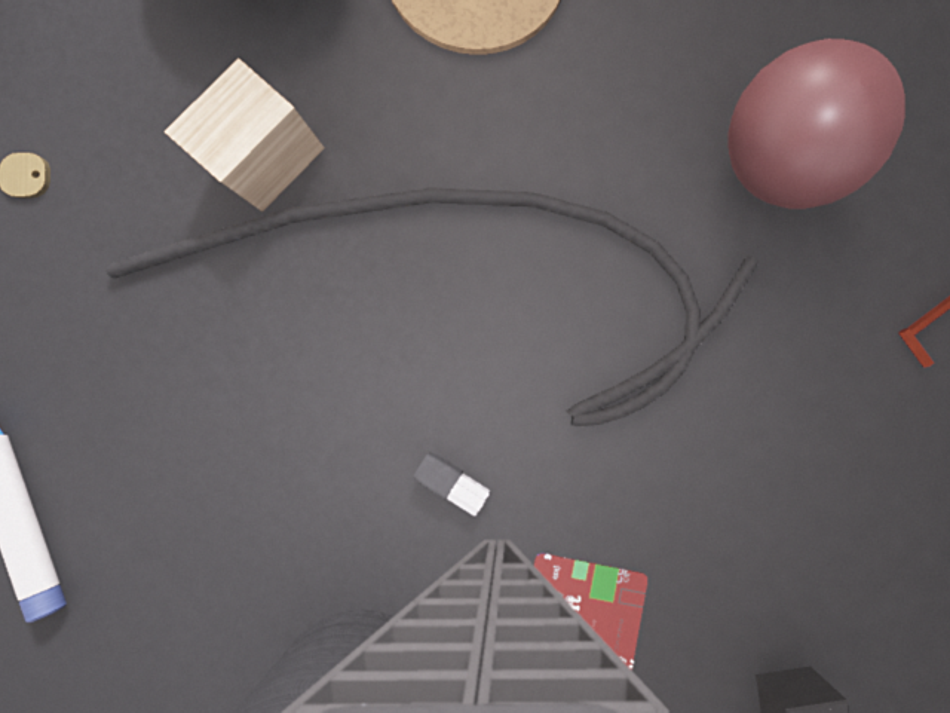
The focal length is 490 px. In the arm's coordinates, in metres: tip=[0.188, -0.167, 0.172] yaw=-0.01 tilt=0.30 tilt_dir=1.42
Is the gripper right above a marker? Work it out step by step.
Marker: pixel (12, 514)
Going straight down, the gripper lands at: (501, 494)
Gap right in the image ≈ -0.210 m
Gap up in the image ≈ -0.003 m
Image right, in the arm's axes = (cos(yaw), sin(yaw)) = (cos(-0.01), sin(-0.01)) = (1.000, -0.010)
Image up, in the arm's axes = (-sin(yaw), cos(yaw)) = (0.010, 1.000)
Move = gap right · image right + gap up · image up = -0.210 · (1.000, -0.010) + (-0.003) · (0.010, 1.000) = (-0.210, -0.001) m
Goal = tip + move = (0.188, -0.167) + (-0.210, -0.001) = (-0.022, -0.168) m
Distance to move = √((-0.210)² + (-0.001)²) = 0.210 m
Lined up (within 0.02 m)? 0.210 ≥ 0.02, so no
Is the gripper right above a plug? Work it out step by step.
Plug: pixel (450, 483)
Going straight down, the gripper lands at: (501, 494)
Gap right in the image ≈ -0.022 m
Gap up in the image ≈ 0.008 m
Image right, in the arm's axes = (cos(yaw), sin(yaw)) = (cos(-0.01), sin(-0.01)) = (1.000, -0.010)
Image up, in the arm's axes = (-sin(yaw), cos(yaw)) = (0.010, 1.000)
Move = gap right · image right + gap up · image up = -0.022 · (1.000, -0.010) + 0.008 · (0.010, 1.000) = (-0.022, 0.008) m
Goal = tip + move = (0.188, -0.167) + (-0.022, 0.008) = (0.166, -0.159) m
Distance to move = √((-0.022)² + 0.008²) = 0.023 m
Lined up (within 0.02 m)? 0.023 ≥ 0.02, so no
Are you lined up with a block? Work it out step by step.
Block: pixel (247, 135)
Going straight down, the gripper lands at: (501, 494)
Gap right in the image ≈ -0.105 m
Gap up in the image ≈ 0.155 m
Image right, in the arm's axes = (cos(yaw), sin(yaw)) = (cos(-0.01), sin(-0.01)) = (1.000, -0.010)
Image up, in the arm's axes = (-sin(yaw), cos(yaw)) = (0.010, 1.000)
Move = gap right · image right + gap up · image up = -0.105 · (1.000, -0.010) + 0.155 · (0.010, 1.000) = (-0.103, 0.156) m
Goal = tip + move = (0.188, -0.167) + (-0.103, 0.156) = (0.085, -0.011) m
Distance to move = √((-0.103)² + 0.156²) = 0.187 m
Lined up (within 0.02 m)? 0.187 ≥ 0.02, so no
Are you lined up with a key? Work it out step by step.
Key: pixel (15, 176)
Going straight down, the gripper lands at: (501, 494)
Gap right in the image ≈ -0.226 m
Gap up in the image ≈ 0.150 m
Image right, in the arm's axes = (cos(yaw), sin(yaw)) = (cos(-0.01), sin(-0.01)) = (1.000, -0.010)
Image up, in the arm's axes = (-sin(yaw), cos(yaw)) = (0.010, 1.000)
Move = gap right · image right + gap up · image up = -0.226 · (1.000, -0.010) + 0.150 · (0.010, 1.000) = (-0.225, 0.152) m
Goal = tip + move = (0.188, -0.167) + (-0.225, 0.152) = (-0.037, -0.015) m
Distance to move = √((-0.225)² + 0.152²) = 0.272 m
Lined up (within 0.02 m)? 0.272 ≥ 0.02, so no
